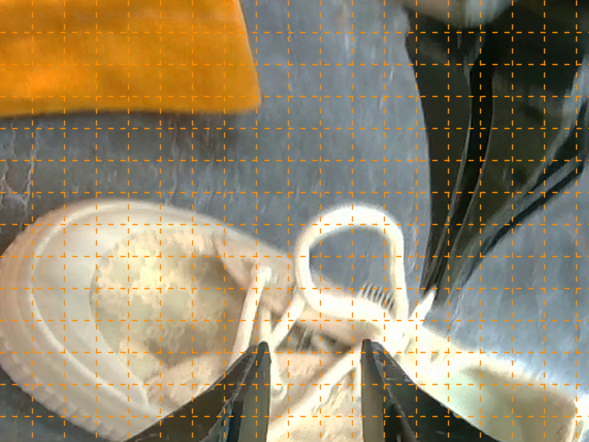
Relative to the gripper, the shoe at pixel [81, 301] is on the left.
